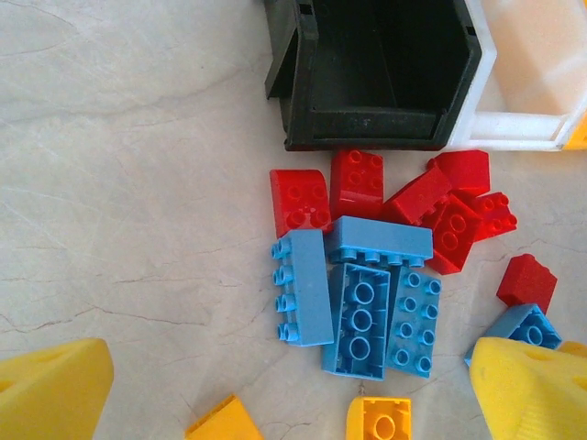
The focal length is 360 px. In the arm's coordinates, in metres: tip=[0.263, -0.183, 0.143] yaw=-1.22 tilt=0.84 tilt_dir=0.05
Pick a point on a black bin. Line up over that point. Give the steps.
Black bin: pixel (370, 73)
Spot straight below the gripper: (220, 351)
Gap right in the image ≈ 0.106 m
Gap up in the image ≈ 0.212 m
Image right, in the arm's axes = (cos(yaw), sin(yaw)) = (cos(-1.22), sin(-1.22)) = (0.344, -0.939)
Image up, in the arm's axes = (-sin(yaw), cos(yaw)) = (0.939, 0.344)
Move = gap right × image right + gap up × image up = 0.106 × (0.344, -0.939) + 0.212 × (0.939, 0.344) = (0.236, -0.027) m
New position = tip + move = (0.263, -0.183) + (0.236, -0.027) = (0.499, -0.210) m
Length of the move = √(0.236² + (-0.027)²) = 0.238 m
Lined up before moving (within 0.02 m)? 0.238 ≥ 0.02, so no
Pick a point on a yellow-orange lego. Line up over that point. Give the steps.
Yellow-orange lego: pixel (373, 417)
Spot straight below the gripper: (220, 351)
Gap right in the image ≈ 0.084 m
Gap up in the image ≈ -0.036 m
Image right, in the arm's axes = (cos(yaw), sin(yaw)) = (cos(-1.22), sin(-1.22)) = (0.344, -0.939)
Image up, in the arm's axes = (-sin(yaw), cos(yaw)) = (0.939, 0.344)
Move = gap right × image right + gap up × image up = 0.084 × (0.344, -0.939) + (-0.036) × (0.939, 0.344) = (-0.005, -0.091) m
New position = tip + move = (0.263, -0.183) + (-0.005, -0.091) = (0.258, -0.274) m
Length of the move = √((-0.005)² + (-0.091)²) = 0.091 m
Lined up before moving (within 0.02 m)? 0.091 ≥ 0.02, so no
